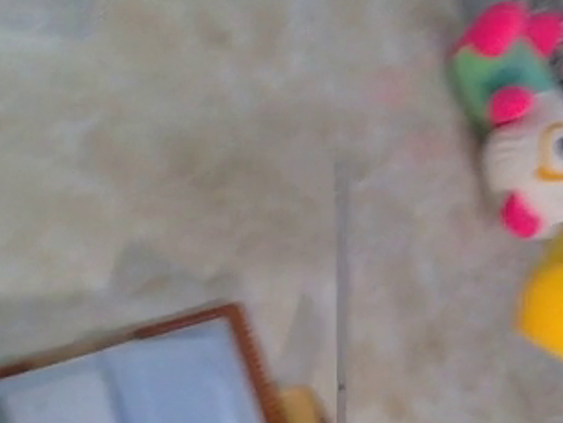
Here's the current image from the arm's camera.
Which of these two is further from the camera: the surface at (x=247, y=315), the surface at (x=431, y=219)? Use a full sentence. Of the surface at (x=247, y=315) and the surface at (x=431, y=219), the one farther from the camera is the surface at (x=431, y=219).
How much farther than the surface at (x=127, y=342) is the surface at (x=481, y=225) from the camera? Use a full sentence. How much farther the surface at (x=481, y=225) is than the surface at (x=127, y=342) from the camera: 30.7 cm.
From where this photo was taken, how far away is the surface at (x=341, y=24)? Use a full sentence. Seen from the camera, the surface at (x=341, y=24) lies at a depth of 48.7 cm.
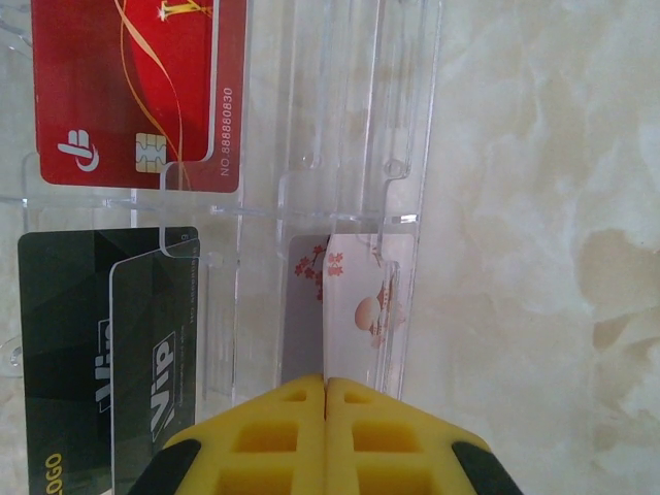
Which of these two is further from the camera: the surface at (x=426, y=173), the surface at (x=227, y=35)? Use a full sentence. Of the surface at (x=426, y=173) and the surface at (x=227, y=35), the one farther from the camera is the surface at (x=426, y=173).
From where this photo was taken, how far away is the surface at (x=525, y=223)? Use a full sentence. Seen from the camera, the surface at (x=525, y=223) lies at a depth of 14.0 cm.
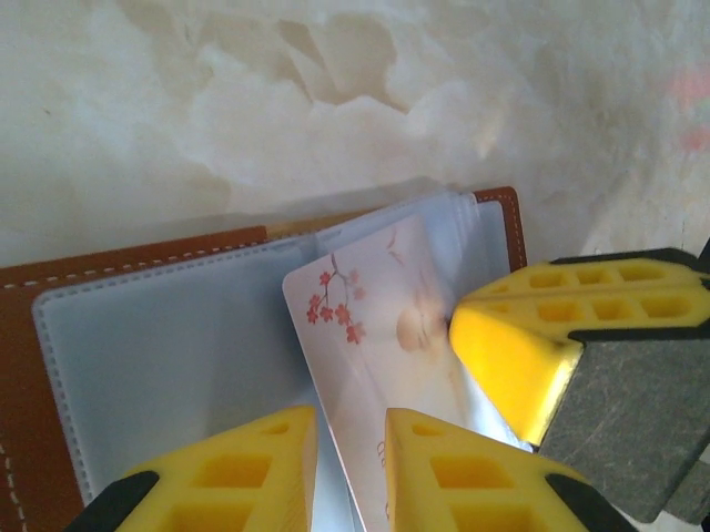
Which of these two is further from the camera: the surface at (x=671, y=174), the surface at (x=119, y=180)? Use a full sentence. Of the surface at (x=671, y=174) and the surface at (x=119, y=180), the one farther from the camera is the surface at (x=671, y=174).
From where this photo was taken, how far away is the surface at (x=568, y=304)? Use a full sentence. Seen from the camera, the surface at (x=568, y=304) lies at a depth of 11.5 cm.
